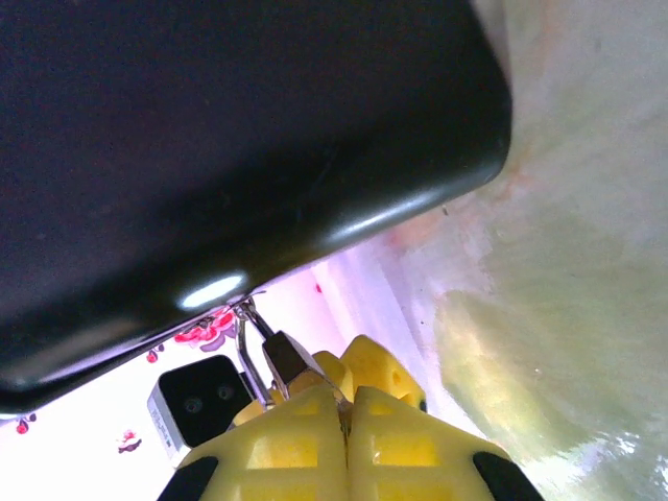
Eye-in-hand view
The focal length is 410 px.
- From the viewpoint of this shot, is pixel 185,424 under 86 millimeters away? True or false?
- False
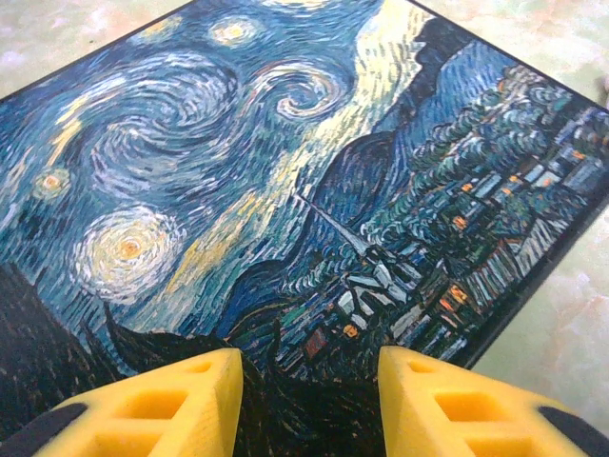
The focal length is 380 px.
- From the viewpoint of this shot, is pixel 568,16 under 400 millimeters away? True or false?
- True
